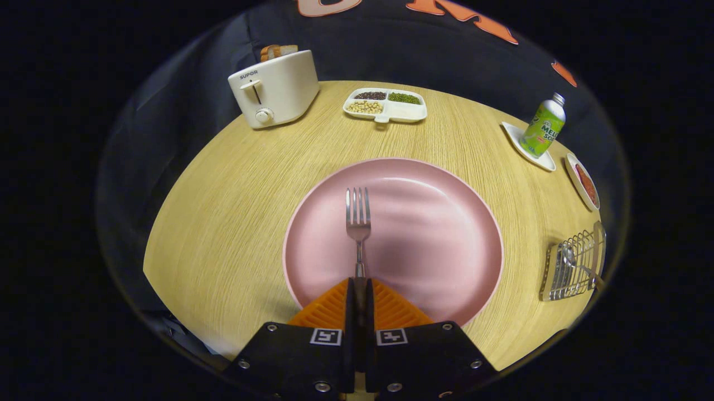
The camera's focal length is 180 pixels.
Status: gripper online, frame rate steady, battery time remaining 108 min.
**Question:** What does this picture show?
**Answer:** A wide-angle view shows a gripper with orange fingers holding a fork above a pink plate, with a toaster, a divided dish of small foods, a green bottle and a wire rack around it on a wooden table.

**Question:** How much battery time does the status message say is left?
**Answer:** 108 minutes

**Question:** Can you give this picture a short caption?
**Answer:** A robot gripper holds a fork over a pink plate on a wooden table.

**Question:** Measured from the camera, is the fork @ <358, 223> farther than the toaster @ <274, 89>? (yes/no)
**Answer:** No

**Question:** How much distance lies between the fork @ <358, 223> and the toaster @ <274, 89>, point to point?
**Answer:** Roughly 29.1 cm.

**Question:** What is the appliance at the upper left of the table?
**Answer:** It's a white toaster with bread sticking out of the top.

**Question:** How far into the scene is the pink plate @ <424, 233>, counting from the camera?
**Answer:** Close to 17.9 cm.

